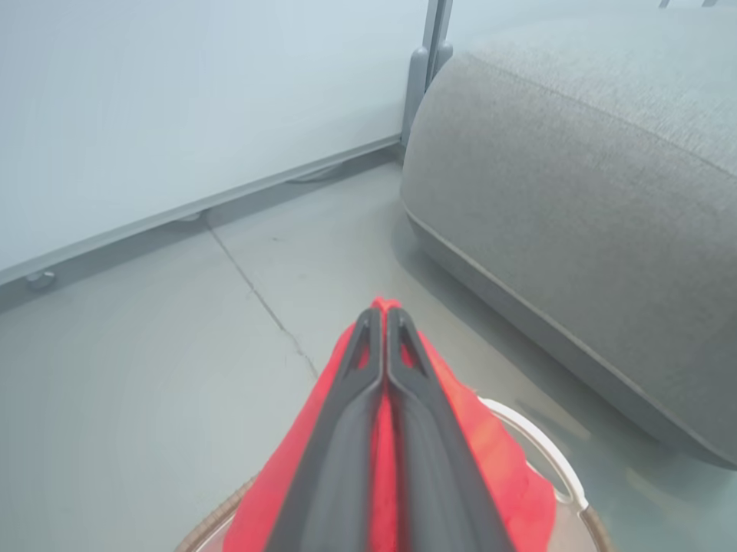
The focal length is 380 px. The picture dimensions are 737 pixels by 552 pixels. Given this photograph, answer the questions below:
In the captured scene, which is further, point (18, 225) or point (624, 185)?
point (18, 225)

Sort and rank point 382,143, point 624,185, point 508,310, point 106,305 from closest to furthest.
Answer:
point 624,185 < point 508,310 < point 106,305 < point 382,143

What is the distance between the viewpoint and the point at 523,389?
0.516m

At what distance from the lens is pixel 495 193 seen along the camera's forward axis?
0.430m

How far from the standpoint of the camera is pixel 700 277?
0.961 ft

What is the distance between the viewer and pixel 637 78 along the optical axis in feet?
1.121

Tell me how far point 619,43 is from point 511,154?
174 millimetres

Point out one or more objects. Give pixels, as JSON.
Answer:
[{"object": "red clothing", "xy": [499, 461]}]

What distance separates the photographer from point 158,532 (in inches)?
15.13

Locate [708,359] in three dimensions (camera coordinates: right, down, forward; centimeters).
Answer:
(30.8, 7.6, 30.7)

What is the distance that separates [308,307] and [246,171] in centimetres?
26.1

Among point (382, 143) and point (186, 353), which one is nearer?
point (186, 353)

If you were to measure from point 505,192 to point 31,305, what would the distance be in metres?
0.696

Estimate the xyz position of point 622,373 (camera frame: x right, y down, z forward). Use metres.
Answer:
(0.278, 0.107, 0.384)

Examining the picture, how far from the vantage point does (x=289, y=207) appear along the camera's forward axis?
77.1 centimetres

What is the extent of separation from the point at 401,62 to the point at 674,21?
0.439 metres

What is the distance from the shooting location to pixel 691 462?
448 millimetres

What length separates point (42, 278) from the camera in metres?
0.602
